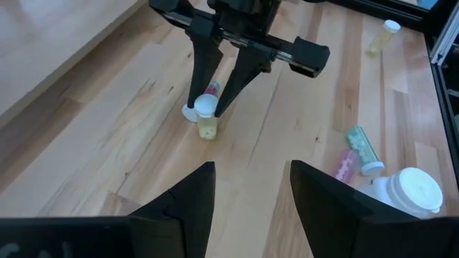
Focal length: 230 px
Relative to the small white-capped bottle at pixel (391, 28), is steering to the right a move away from or toward it?
[A] toward
[B] away from
A
If you cut the picture in two and binned the half with the small white-capped bottle at pixel (391, 28), which half, left or right, did you bin?
[A] left
[B] right
B
